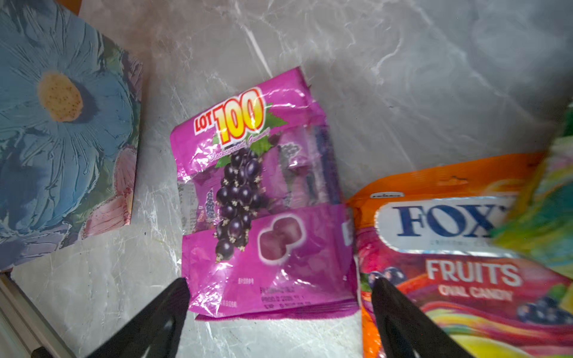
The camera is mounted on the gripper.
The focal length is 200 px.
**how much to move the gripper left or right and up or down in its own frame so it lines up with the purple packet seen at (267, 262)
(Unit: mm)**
Left by 9 millimetres / down by 21 millimetres.

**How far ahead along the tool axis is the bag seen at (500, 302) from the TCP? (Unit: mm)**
11 millimetres.

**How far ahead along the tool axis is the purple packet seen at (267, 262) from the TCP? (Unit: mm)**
33 millimetres.

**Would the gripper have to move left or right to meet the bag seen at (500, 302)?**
Right.

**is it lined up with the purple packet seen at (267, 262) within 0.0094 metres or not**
No.

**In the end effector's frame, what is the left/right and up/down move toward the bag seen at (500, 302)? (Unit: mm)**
Right by 125 millimetres / down by 24 millimetres.

